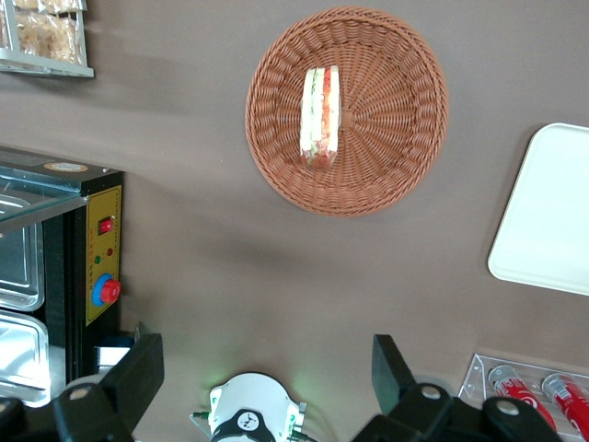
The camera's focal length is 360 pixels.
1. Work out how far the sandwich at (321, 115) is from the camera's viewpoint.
About 19 inches.
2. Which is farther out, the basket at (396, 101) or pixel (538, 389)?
Pixel (538, 389).
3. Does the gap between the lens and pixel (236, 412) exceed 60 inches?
No.
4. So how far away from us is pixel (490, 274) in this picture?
About 25 inches.
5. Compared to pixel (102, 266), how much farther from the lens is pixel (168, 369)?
About 5 inches.
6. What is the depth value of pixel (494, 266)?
About 24 inches.
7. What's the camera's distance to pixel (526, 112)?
About 21 inches.
